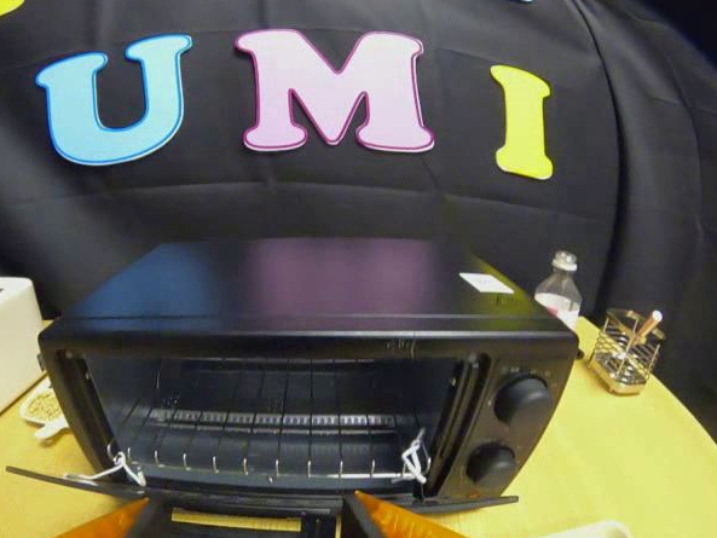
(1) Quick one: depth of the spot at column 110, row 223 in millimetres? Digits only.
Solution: 665
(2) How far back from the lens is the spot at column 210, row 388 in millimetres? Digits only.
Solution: 336
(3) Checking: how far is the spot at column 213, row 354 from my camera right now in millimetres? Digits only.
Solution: 190
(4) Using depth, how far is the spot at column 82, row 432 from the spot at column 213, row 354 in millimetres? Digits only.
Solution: 132
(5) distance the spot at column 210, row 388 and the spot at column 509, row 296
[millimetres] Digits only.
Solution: 277
